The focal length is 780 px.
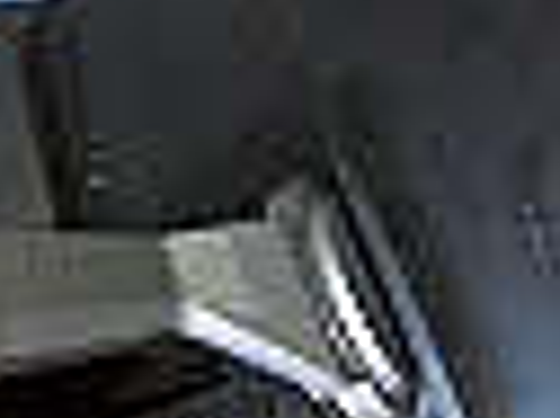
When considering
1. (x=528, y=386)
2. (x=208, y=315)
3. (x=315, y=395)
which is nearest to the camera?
(x=208, y=315)

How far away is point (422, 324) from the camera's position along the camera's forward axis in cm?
36.9

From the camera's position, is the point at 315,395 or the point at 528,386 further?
the point at 528,386

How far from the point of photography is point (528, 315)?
378 mm

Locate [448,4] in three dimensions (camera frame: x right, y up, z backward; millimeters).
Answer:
(93, 112, -421)

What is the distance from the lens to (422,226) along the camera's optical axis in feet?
1.33

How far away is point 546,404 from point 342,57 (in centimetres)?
21.6

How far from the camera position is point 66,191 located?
51.9cm

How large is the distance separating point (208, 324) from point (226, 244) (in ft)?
0.11

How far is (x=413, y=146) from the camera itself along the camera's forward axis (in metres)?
0.41

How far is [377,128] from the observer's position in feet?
1.40

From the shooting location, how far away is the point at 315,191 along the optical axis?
0.37 meters

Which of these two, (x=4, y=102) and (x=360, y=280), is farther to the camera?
(x=4, y=102)

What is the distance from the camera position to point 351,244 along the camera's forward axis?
1.197ft

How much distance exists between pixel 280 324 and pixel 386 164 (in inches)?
6.06

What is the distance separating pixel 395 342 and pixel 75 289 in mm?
186

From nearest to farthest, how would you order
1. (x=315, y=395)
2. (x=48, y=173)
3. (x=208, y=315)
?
(x=208, y=315) < (x=315, y=395) < (x=48, y=173)

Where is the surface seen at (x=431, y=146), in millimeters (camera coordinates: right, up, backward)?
(81, 33, -412)

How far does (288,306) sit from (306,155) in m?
0.18

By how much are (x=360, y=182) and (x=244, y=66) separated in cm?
15.5

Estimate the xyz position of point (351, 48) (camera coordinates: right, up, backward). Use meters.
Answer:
(0.041, 0.091, -0.441)

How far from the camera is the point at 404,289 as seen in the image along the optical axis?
371 millimetres
